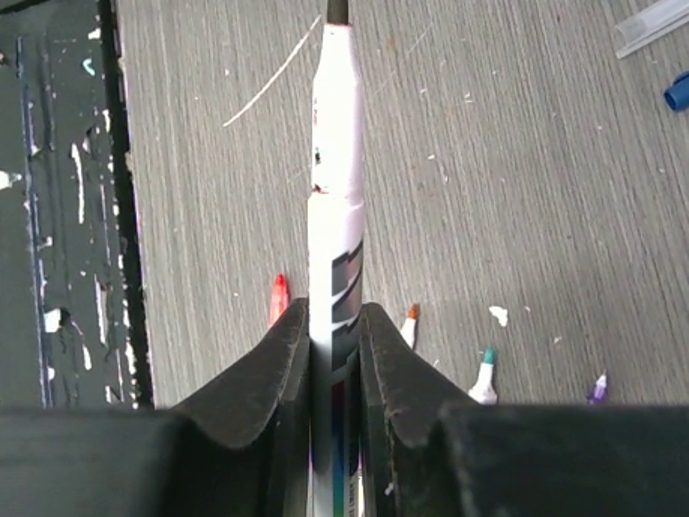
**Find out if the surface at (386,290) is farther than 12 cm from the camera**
Yes.

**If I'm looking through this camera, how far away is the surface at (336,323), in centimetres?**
10.8 cm.

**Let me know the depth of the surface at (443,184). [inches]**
11.3 in.

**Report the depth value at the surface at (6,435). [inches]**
1.3 in.

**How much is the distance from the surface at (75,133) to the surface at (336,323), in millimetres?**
311 mm.

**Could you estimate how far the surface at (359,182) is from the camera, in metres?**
0.100 m.

